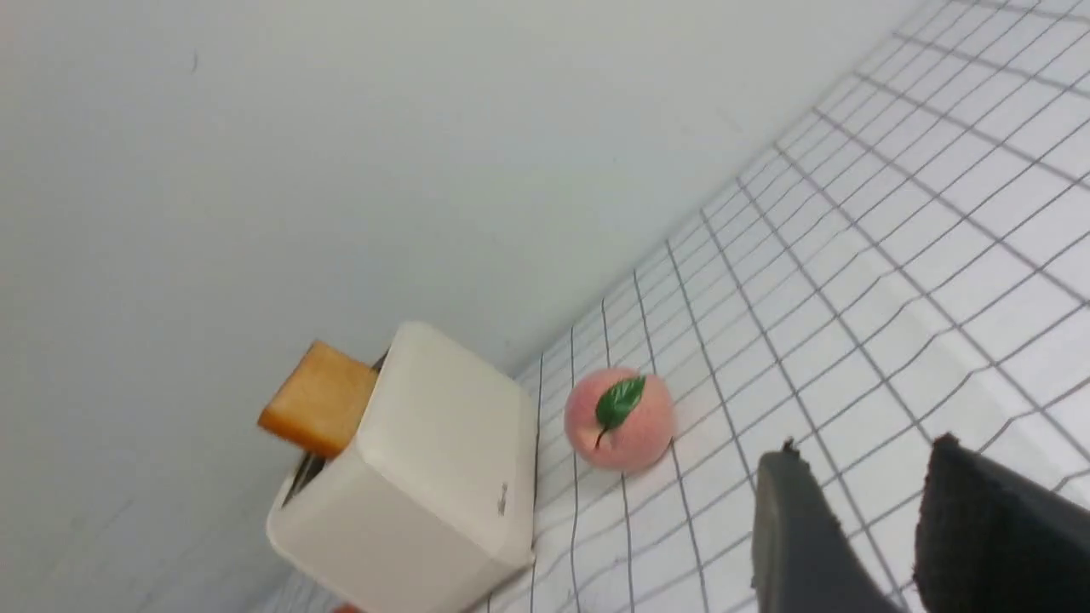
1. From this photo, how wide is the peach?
2.9 inches
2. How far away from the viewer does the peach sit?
19.3 inches
